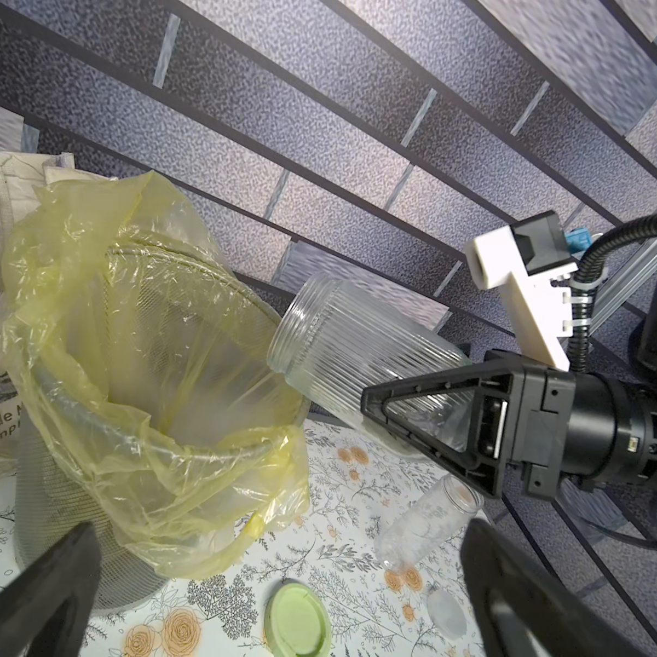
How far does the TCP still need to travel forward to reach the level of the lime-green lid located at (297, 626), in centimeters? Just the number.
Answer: 17.5
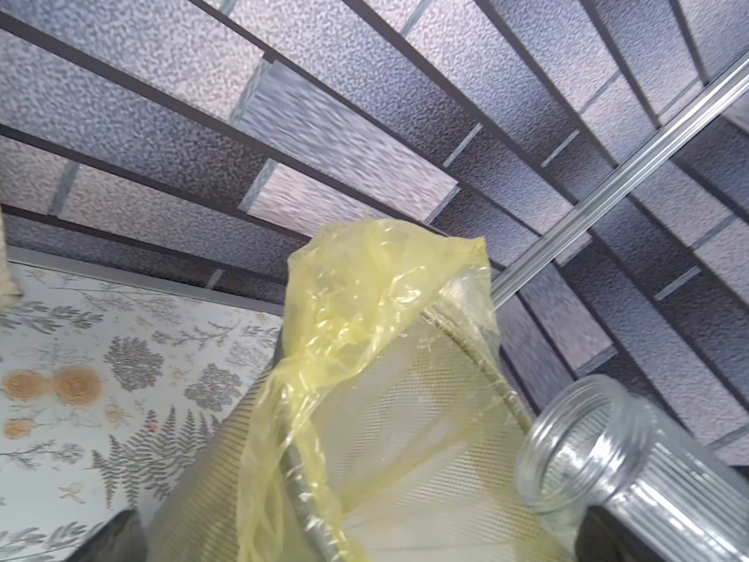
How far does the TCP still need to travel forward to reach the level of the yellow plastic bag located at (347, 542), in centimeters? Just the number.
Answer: 4.7
